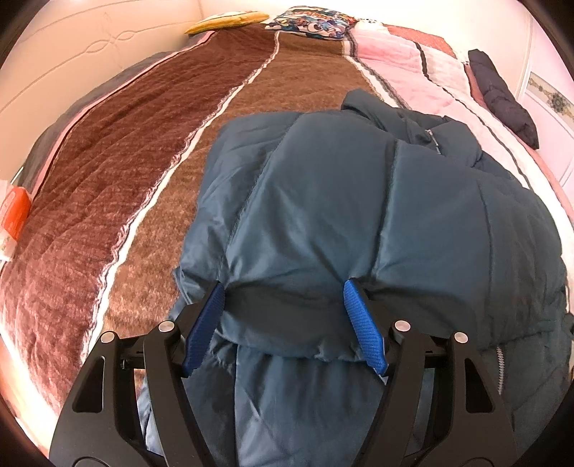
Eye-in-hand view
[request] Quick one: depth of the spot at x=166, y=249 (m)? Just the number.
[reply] 0.177
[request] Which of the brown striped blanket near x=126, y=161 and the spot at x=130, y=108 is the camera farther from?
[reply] spot at x=130, y=108
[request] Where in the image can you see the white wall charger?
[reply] Not in frame.
